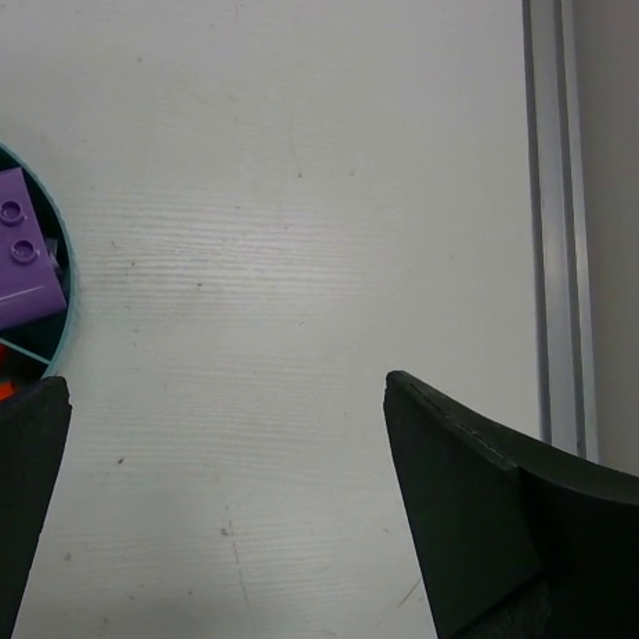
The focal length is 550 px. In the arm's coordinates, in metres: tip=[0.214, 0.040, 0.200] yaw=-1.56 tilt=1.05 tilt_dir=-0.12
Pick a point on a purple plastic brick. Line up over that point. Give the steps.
Purple plastic brick: at (13, 282)
Spot straight below the gripper: (173, 396)
Gap right in the image: about -0.071 m
Gap up in the image: about 0.042 m
Image right, in the arm's axes = (cos(yaw), sin(yaw)) = (cos(-1.56), sin(-1.56)) = (0.011, -1.000)
Image up, in the arm's axes = (-sin(yaw), cos(yaw)) = (1.000, 0.011)
Move = gap right * image right + gap up * image up = -0.071 * (0.011, -1.000) + 0.042 * (1.000, 0.011) = (0.041, 0.071) m
Goal = tip + move = (0.214, 0.040) + (0.041, 0.071) = (0.255, 0.111) m
Length of the move = sqrt(0.041^2 + 0.071^2) = 0.082 m
Already lined up (within 0.02 m)? 0.082 >= 0.02, so no
